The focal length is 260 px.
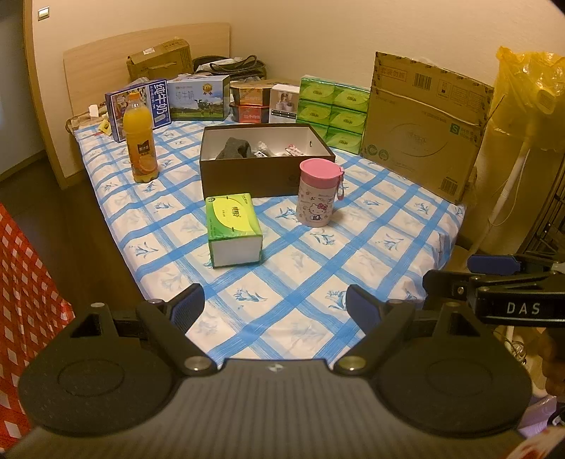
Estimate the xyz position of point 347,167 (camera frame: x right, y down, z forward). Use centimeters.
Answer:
(24.4, -18.7, 84.9)

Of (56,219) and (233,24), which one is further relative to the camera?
(233,24)

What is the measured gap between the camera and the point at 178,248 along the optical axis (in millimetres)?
539

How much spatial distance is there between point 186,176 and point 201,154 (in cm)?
14.9

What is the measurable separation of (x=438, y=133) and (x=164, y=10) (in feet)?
6.386

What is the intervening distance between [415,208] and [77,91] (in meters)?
1.972

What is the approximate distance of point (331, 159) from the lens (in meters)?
0.652

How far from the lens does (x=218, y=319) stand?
422mm

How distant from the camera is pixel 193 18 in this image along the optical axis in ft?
4.960

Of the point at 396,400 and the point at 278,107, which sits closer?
the point at 396,400

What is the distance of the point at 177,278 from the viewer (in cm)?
47.9

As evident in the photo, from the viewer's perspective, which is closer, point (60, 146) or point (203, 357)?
point (203, 357)

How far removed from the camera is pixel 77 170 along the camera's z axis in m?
1.540

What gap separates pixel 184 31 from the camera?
1510 millimetres

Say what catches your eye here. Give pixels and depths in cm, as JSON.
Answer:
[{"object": "orange juice bottle", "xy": [140, 139], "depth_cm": 65.4}, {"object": "green tissue pack", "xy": [234, 230], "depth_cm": 47.3}, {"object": "big cardboard box", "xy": [424, 127], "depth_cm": 68.7}, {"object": "open brown box", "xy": [265, 166], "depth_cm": 63.0}, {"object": "pink Hello Kitty cup", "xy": [318, 192], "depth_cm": 56.0}]

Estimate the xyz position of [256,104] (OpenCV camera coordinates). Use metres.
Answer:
(-0.081, -0.521, 1.075)

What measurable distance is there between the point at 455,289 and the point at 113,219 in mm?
718

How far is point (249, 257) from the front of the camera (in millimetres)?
509
